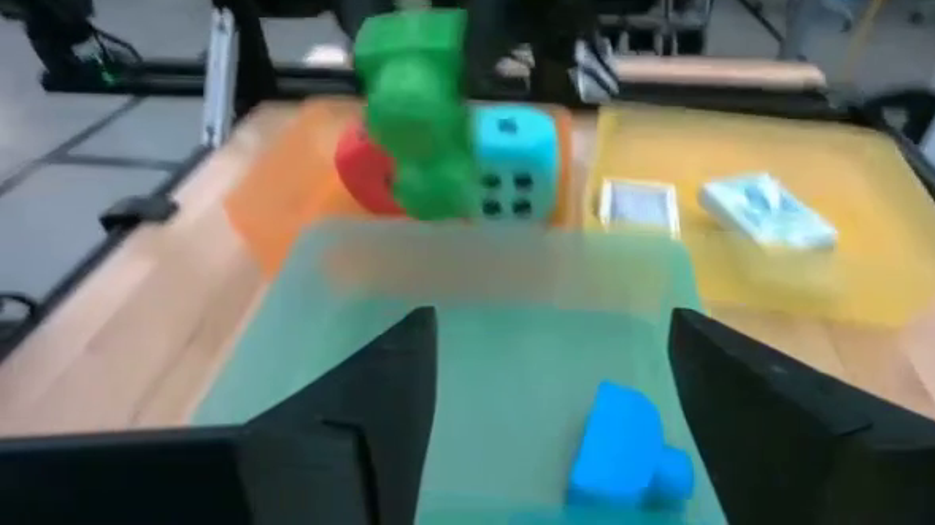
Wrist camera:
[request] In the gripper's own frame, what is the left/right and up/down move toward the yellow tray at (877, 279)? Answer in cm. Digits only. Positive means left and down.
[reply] -23.4, 8.6
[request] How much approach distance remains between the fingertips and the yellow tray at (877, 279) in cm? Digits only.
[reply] 21.7
